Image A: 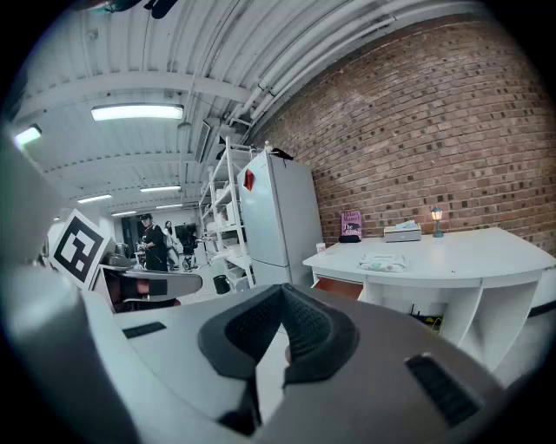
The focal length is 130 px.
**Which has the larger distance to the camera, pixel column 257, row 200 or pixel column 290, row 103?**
pixel column 290, row 103

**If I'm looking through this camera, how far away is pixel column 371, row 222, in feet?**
3.1

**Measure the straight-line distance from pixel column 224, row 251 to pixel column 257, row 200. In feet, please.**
4.1

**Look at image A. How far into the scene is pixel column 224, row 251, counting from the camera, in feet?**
6.1

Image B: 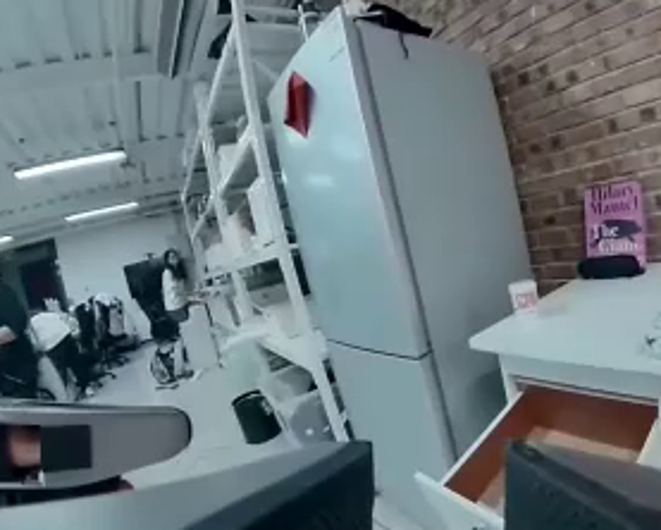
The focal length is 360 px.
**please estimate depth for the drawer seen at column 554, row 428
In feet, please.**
2.0

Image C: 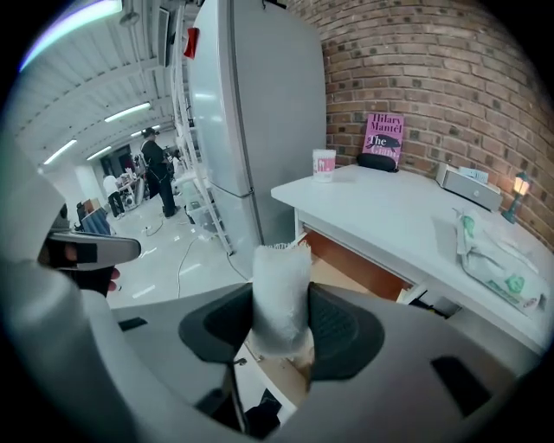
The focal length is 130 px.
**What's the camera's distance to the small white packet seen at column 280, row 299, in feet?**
0.3

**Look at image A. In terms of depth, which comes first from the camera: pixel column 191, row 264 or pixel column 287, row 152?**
pixel column 287, row 152

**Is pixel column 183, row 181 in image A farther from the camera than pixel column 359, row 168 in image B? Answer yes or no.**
Yes.

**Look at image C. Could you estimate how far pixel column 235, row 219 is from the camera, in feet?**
1.9

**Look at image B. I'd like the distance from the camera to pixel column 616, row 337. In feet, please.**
1.4

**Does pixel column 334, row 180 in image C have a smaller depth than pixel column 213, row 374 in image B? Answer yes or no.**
Yes.

